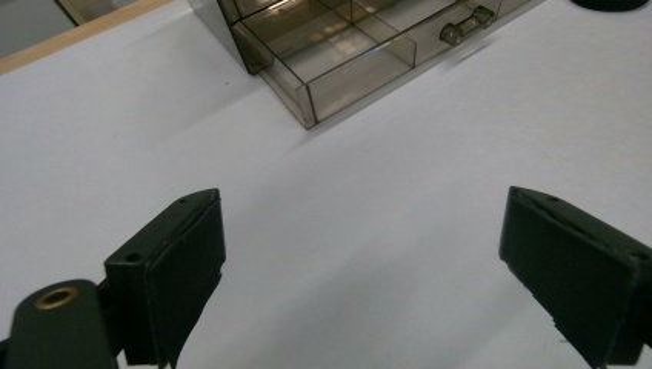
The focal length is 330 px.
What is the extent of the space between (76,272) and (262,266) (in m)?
0.097

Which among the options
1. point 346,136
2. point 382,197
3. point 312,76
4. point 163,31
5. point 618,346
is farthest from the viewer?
point 163,31

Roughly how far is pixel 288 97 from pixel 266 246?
0.325 ft

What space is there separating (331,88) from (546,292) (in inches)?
5.43

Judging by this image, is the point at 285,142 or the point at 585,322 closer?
the point at 585,322

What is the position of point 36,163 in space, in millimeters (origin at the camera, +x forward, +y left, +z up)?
(218, 191, 14)

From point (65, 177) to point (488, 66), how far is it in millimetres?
268

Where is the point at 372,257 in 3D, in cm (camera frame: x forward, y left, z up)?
(14.5, -2.0, -3.1)

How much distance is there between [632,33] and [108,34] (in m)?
0.401

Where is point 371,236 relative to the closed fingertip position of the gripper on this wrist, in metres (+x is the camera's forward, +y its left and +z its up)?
(0.037, -0.011, -0.016)

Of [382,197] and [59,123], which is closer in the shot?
[382,197]

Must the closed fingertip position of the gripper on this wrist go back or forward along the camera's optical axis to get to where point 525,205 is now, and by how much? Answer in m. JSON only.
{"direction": "back", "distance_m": 0.031}

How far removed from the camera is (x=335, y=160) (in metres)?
0.178

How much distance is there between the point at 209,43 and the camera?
26.8 centimetres

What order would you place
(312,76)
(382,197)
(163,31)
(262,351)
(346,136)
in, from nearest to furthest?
(262,351)
(382,197)
(346,136)
(312,76)
(163,31)

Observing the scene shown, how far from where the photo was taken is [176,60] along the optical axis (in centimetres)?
26.1

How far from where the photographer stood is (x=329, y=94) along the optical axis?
18.3 cm

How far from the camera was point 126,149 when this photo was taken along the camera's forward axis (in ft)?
0.692

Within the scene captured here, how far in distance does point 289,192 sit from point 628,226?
0.481ft

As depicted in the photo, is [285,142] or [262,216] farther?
[285,142]

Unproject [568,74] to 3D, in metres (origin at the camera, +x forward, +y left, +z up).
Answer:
(0.187, -0.137, 0.062)

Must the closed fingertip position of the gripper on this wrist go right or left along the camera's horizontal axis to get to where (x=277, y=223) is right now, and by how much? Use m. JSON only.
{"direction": "left", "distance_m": 0.033}

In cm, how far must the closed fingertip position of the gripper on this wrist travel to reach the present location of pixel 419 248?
4.7

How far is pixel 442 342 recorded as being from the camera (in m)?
0.122

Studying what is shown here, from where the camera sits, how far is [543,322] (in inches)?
4.75

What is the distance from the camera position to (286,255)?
152 mm

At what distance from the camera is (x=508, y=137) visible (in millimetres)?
169
